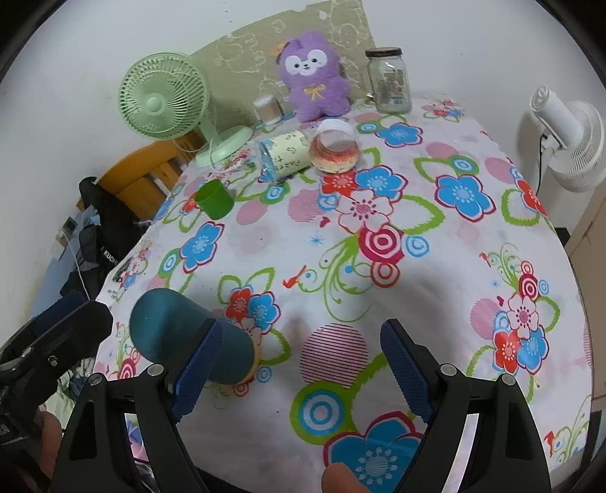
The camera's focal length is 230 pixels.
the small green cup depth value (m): 0.323
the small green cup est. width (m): 0.050
